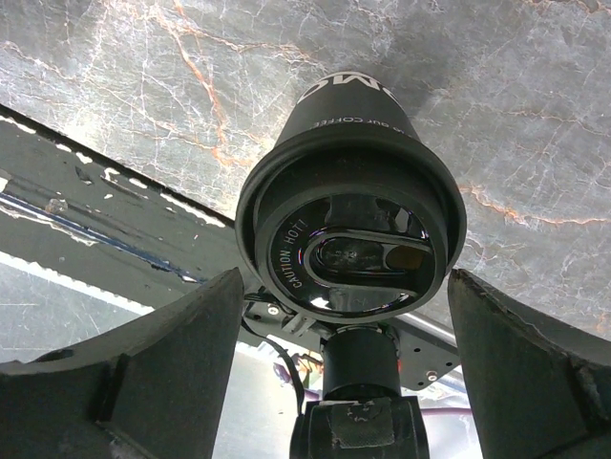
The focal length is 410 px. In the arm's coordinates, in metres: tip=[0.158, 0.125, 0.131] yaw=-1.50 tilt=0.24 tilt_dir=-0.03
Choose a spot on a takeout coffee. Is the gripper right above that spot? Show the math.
Takeout coffee: pixel (352, 239)
Going straight down, the gripper lands at: (344, 262)
Gap right in the image: about 0.003 m
Gap up in the image: about 0.012 m
Image right, in the arm's axes = (cos(yaw), sin(yaw)) = (cos(-1.50), sin(-1.50)) = (0.071, -0.997)
Image up, in the arm's axes = (-sin(yaw), cos(yaw)) = (0.997, 0.071)
Move = gap right * image right + gap up * image up = 0.003 * (0.071, -0.997) + 0.012 * (0.997, 0.071) = (0.012, -0.002) m
Goal = tip + move = (0.158, 0.125) + (0.012, -0.002) = (0.170, 0.123) m
Distance to move = sqrt(0.012^2 + (-0.002)^2) = 0.012 m
Lined up (within 0.02 m)? 0.012 < 0.02, so yes
